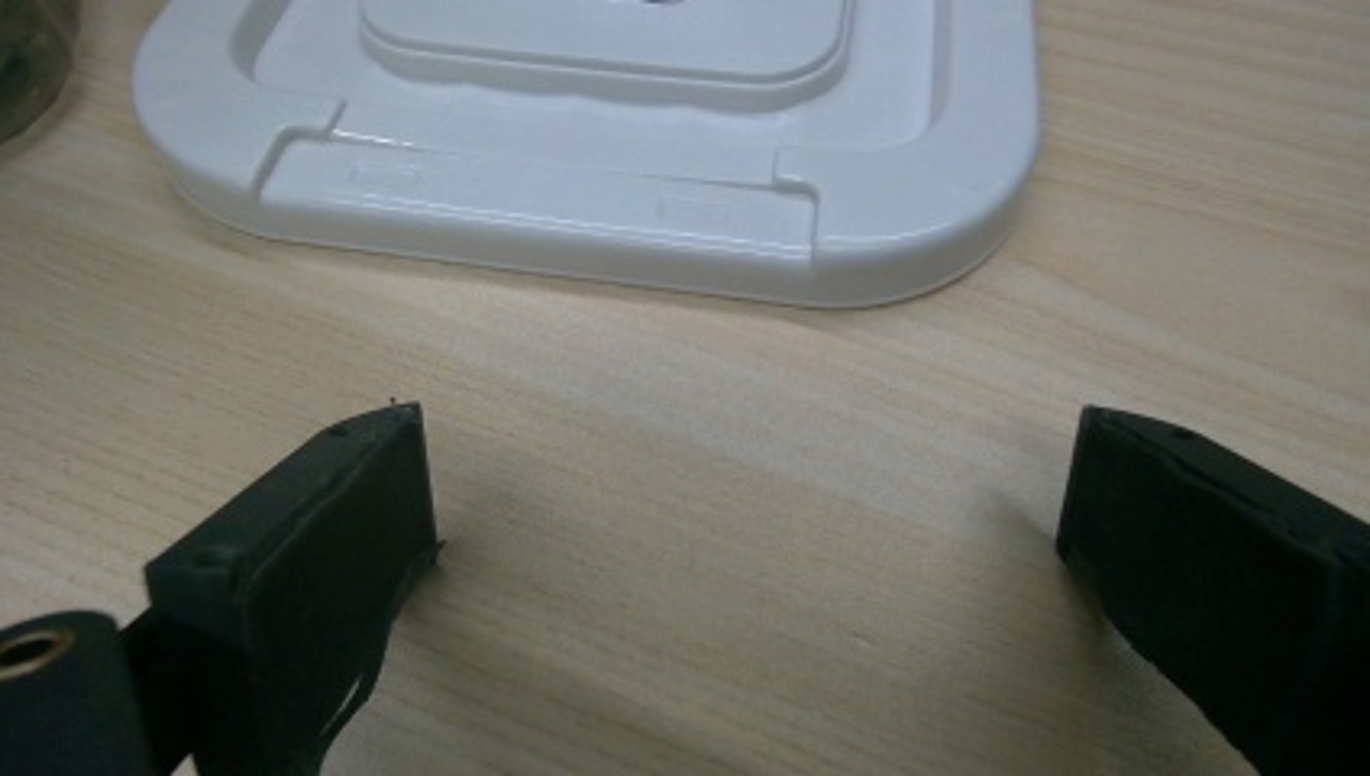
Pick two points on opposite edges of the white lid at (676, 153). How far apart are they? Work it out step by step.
Real size ≈ 14.8 cm
Edges: (166, 153), (1032, 153)
Apparent size = 1032 - 166 = 866 px
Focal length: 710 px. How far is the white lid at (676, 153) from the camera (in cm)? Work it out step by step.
Depth = focal length * real size / apparent size = 710 * 14.8 / 866 = 12.1 cm
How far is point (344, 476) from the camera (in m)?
0.067
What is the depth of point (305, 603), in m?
0.061
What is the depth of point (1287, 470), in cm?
10.4
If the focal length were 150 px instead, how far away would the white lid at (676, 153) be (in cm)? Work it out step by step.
Depth = focal length * real size / apparent size = 150 * 14.8 / 866 = 2.6 cm
